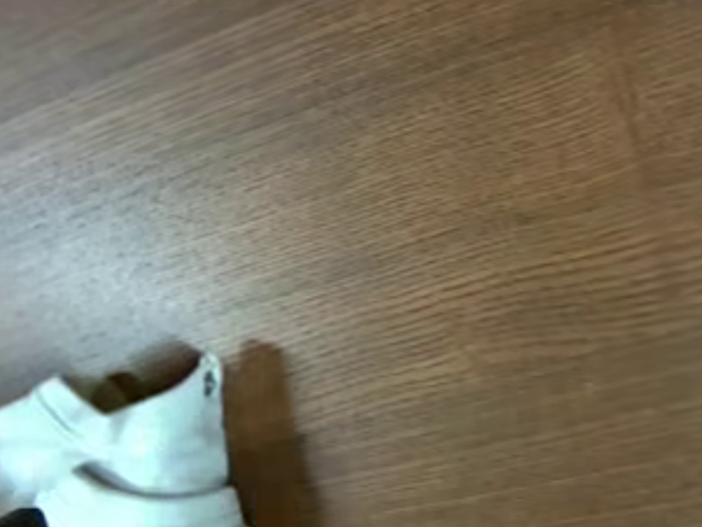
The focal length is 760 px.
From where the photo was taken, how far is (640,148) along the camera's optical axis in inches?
9.52

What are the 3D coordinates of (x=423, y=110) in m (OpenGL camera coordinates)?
(0.026, 0.053, -0.264)

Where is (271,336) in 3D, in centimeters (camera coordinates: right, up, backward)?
(-2.9, -2.8, -29.1)

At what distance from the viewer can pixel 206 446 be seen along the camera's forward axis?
297 mm

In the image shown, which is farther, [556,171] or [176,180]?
[176,180]

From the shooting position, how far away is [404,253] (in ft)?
0.89

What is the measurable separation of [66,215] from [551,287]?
19.2 cm

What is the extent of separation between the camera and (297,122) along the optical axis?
28.0 cm

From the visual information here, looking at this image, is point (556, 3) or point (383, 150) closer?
point (556, 3)

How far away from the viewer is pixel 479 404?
0.27m

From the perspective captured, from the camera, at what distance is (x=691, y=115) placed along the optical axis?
23.6 cm

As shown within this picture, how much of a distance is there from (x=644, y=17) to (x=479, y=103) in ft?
0.20

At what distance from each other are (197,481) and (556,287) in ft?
0.51

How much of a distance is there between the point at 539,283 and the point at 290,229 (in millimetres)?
93

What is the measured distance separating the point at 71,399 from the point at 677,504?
229mm

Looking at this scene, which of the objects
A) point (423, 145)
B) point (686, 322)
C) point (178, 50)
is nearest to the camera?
point (686, 322)

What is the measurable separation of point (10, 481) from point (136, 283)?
3.72 inches

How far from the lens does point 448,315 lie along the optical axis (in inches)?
10.57

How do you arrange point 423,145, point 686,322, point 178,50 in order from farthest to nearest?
1. point 178,50
2. point 423,145
3. point 686,322

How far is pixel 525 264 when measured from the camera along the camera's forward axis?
258 millimetres

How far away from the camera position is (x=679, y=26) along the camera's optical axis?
23.4 centimetres

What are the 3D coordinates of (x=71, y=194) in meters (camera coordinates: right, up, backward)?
(-0.109, 0.027, -0.313)
